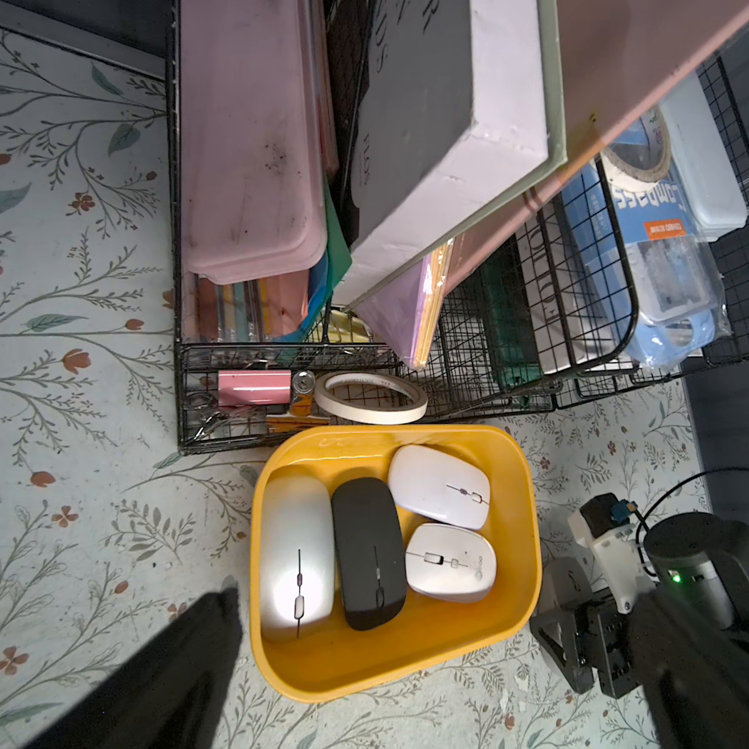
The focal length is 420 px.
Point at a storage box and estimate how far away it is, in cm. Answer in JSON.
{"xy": [320, 666], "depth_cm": 29.1}
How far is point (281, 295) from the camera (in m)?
0.31
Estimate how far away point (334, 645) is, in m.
0.32
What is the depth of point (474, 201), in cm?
19.5
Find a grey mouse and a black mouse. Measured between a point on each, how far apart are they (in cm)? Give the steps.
Grey mouse: pixel (295, 513), depth ~ 31.3 cm
Black mouse: pixel (370, 550), depth ~ 33.7 cm
Difference in the image plane ~ 6.3 cm
Depth difference = 33.7 - 31.3 = 2.4 cm
Distance = sqrt(difference in the image plane**2 + depth difference**2) = sqrt(6.3**2 + 2.4**2) = 6.7 cm
